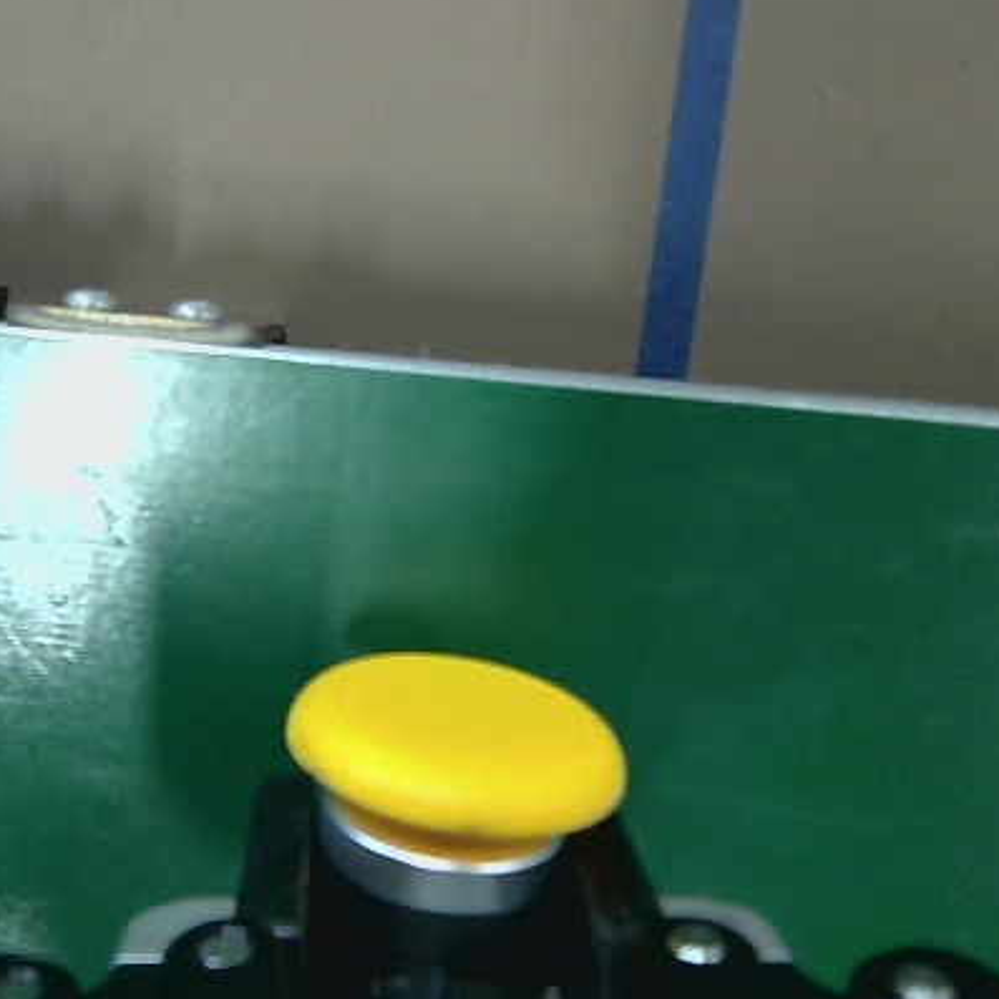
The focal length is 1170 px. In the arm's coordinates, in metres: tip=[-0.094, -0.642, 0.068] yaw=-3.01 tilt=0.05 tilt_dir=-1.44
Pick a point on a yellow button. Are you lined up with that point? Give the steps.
Yellow button: pixel (454, 756)
Where the gripper would land: (447, 846)
Error right in the picture: about 0.000 m
Error up in the picture: about 0.021 m
Picture right, in the arm's axes = (cos(yaw), sin(yaw)) = (cos(-3.01), sin(-3.01)) = (-0.991, -0.131)
Picture up, in the arm's axes = (-sin(yaw), cos(yaw)) = (0.131, -0.991)
Move = error right * picture right + error up * picture up = 0.000 * (-0.991, -0.131) + 0.021 * (0.131, -0.991) = (0.003, -0.021) m
Target = tip + move = (-0.094, -0.642) + (0.003, -0.021) = (-0.091, -0.663) m
Length of the move = sqrt(0.003^2 + (-0.021)^2) = 0.021 m
Lined up (within 0.02 m)? 0.021 >= 0.02, so no
